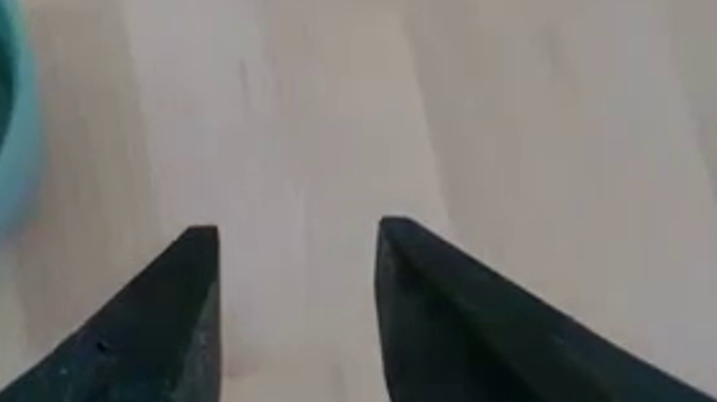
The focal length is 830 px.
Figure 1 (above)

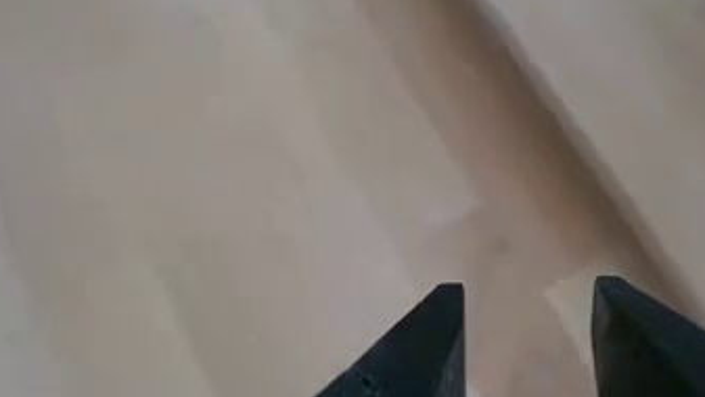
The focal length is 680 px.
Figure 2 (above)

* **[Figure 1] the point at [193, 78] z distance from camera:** 27.0 cm.
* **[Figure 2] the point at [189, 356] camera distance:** 28.9 cm.
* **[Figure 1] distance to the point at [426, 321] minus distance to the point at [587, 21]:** -21.7 cm.
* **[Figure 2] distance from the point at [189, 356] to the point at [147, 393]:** 2.1 cm.
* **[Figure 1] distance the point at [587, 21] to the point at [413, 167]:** 8.4 cm.
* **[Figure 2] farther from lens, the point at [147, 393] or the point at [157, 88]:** The point at [157, 88].
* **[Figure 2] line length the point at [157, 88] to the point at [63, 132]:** 4.5 cm.
